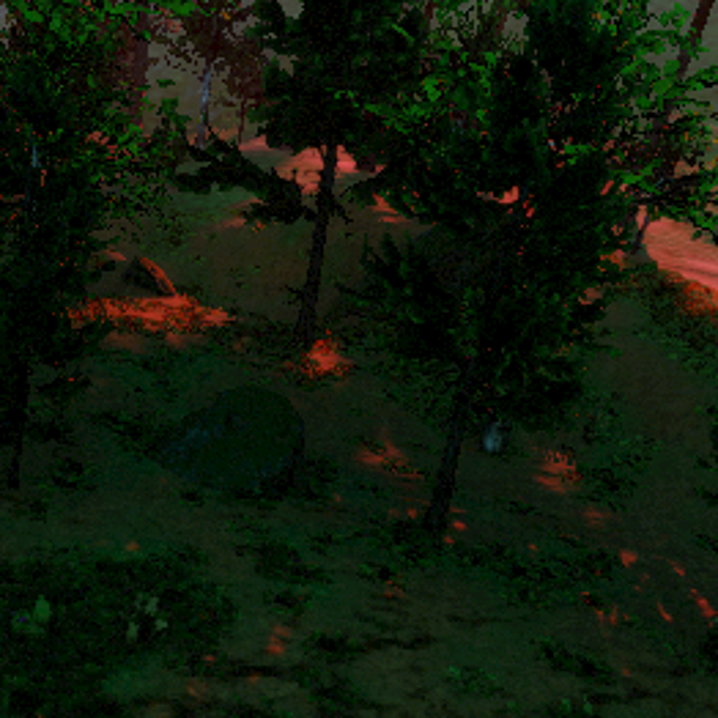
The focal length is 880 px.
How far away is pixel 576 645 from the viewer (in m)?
12.6

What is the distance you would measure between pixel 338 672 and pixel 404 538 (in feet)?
15.6

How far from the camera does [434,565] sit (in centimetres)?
1444

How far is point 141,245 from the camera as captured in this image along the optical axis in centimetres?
3538

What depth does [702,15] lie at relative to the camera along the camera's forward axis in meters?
40.2

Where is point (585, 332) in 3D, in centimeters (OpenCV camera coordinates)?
(357, -27, 1437)

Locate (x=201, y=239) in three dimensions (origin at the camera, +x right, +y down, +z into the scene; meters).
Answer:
(-6.30, -4.35, 36.11)

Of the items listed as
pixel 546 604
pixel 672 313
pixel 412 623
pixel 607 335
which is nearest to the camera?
pixel 412 623

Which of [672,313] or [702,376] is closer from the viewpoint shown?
[702,376]

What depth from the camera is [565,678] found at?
38.0 feet

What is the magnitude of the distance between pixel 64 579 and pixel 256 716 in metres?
3.53

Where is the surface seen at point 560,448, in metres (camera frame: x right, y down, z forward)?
(5.18, 2.47, 22.78)

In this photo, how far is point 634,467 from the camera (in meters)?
22.1

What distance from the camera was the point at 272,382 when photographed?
70.5 ft

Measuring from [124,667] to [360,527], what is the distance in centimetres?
644

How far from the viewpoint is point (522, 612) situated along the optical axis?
43.8 ft

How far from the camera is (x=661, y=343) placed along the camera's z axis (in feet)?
85.7

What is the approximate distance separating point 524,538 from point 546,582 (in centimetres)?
199

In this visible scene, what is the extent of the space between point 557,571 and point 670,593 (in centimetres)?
219

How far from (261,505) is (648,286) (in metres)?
20.5

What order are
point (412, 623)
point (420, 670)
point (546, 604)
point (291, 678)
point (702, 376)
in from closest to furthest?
point (291, 678)
point (420, 670)
point (412, 623)
point (546, 604)
point (702, 376)

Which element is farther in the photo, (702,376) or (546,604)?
(702,376)

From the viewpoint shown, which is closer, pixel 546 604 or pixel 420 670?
pixel 420 670
